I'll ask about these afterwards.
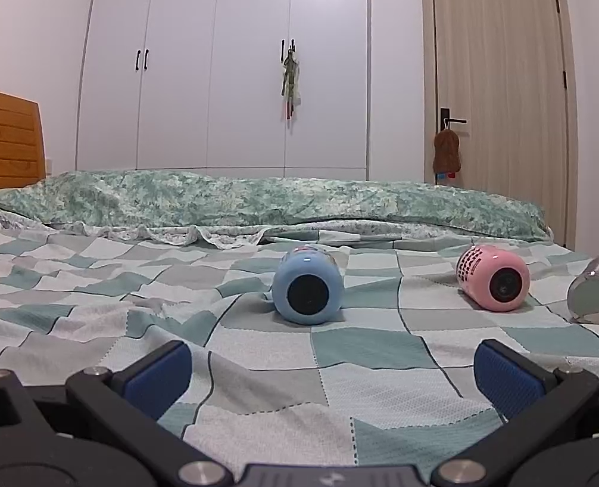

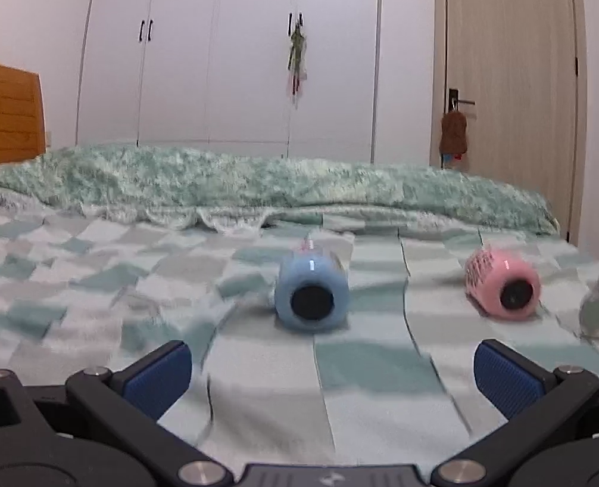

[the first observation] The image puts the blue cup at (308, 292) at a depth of 48.0 cm.
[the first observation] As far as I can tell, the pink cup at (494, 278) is 51.4 cm from the camera.
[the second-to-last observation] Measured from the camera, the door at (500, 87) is 215.2 cm away.
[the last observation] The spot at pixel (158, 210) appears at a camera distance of 106.1 cm.
